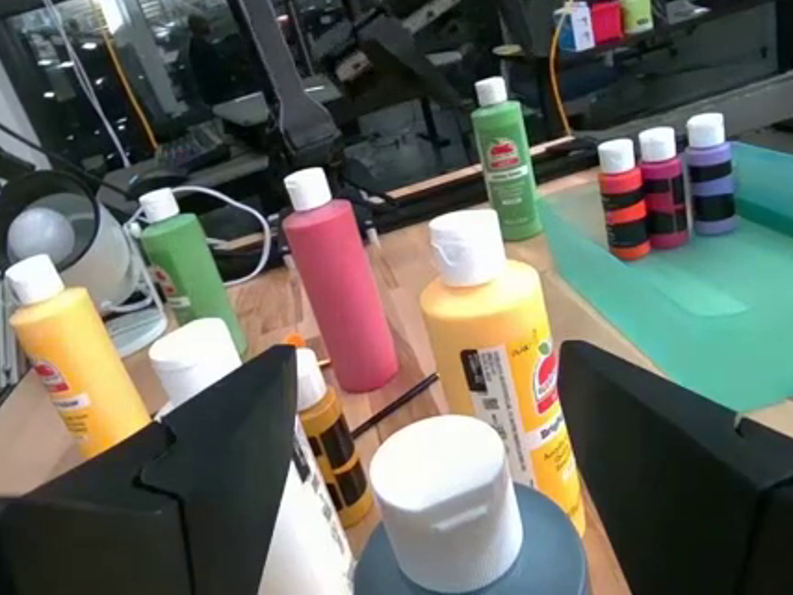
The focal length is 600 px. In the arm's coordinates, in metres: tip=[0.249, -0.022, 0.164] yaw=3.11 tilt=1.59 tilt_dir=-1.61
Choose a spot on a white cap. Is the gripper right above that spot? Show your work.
White cap: at (441, 484)
Where the gripper would land: (483, 508)
Gap right in the image ≈ -0.007 m
Gap up in the image ≈ 0.005 m
Image right, in the arm's axes = (cos(yaw), sin(yaw)) = (cos(3.11), sin(3.11)) = (-1.000, 0.032)
Image up, in the arm's axes = (-sin(yaw), cos(yaw)) = (-0.032, -1.000)
Move = gap right × image right + gap up × image up = -0.007 × (-1.000, 0.032) + 0.005 × (-0.032, -1.000) = (0.007, -0.005) m
Goal = tip + move = (0.249, -0.022) + (0.007, -0.005) = (0.256, -0.027) m
Distance to move = √(0.007² + (-0.005)²) = 0.009 m
Lined up (within 0.02 m)? 0.009 < 0.02, so yes
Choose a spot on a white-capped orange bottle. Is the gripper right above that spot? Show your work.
White-capped orange bottle: at (78, 369)
Where the gripper would land: (483, 508)
Gap right in the image ≈ -0.238 m
Gap up in the image ≈ 0.243 m
Image right, in the arm's axes = (cos(yaw), sin(yaw)) = (cos(3.11), sin(3.11)) = (-1.000, 0.032)
Image up, in the arm's axes = (-sin(yaw), cos(yaw)) = (-0.032, -1.000)
Move = gap right × image right + gap up × image up = -0.238 × (-1.000, 0.032) + 0.243 × (-0.032, -1.000) = (0.230, -0.251) m
Goal = tip + move = (0.249, -0.022) + (0.230, -0.251) = (0.479, -0.273) m
Distance to move = √(0.230² + (-0.251)²) = 0.340 m
Lined up (within 0.02 m)? 0.340 ≥ 0.02, so no
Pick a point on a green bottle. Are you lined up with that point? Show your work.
Green bottle: at (186, 272)
Where the gripper would land: (483, 508)
Gap right in the image ≈ -0.205 m
Gap up in the image ≈ 0.380 m
Image right, in the arm's axes = (cos(yaw), sin(yaw)) = (cos(3.11), sin(3.11)) = (-1.000, 0.032)
Image up, in the arm's axes = (-sin(yaw), cos(yaw)) = (-0.032, -1.000)
Move = gap right × image right + gap up × image up = -0.205 × (-1.000, 0.032) + 0.380 × (-0.032, -1.000) = (0.193, -0.387) m
Goal = tip + move = (0.249, -0.022) + (0.193, -0.387) = (0.442, -0.409) m
Distance to move = √(0.193² + (-0.387)²) = 0.432 m
Lined up (within 0.02 m)? 0.432 ≥ 0.02, so no
